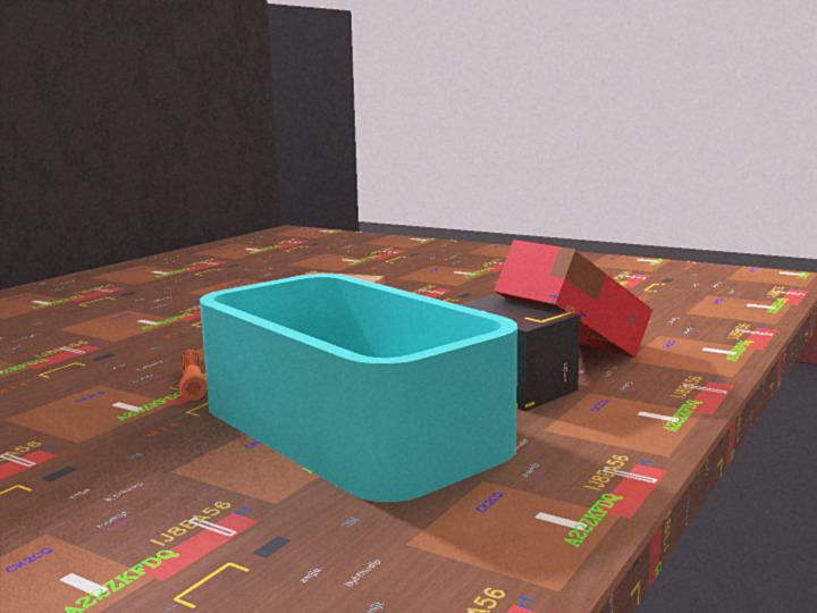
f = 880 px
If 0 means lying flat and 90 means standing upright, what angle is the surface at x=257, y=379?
~90 degrees
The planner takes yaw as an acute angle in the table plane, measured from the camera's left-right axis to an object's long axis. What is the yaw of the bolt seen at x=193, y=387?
~74 degrees
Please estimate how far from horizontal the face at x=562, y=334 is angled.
~90 degrees
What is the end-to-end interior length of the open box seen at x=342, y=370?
~18.1 cm
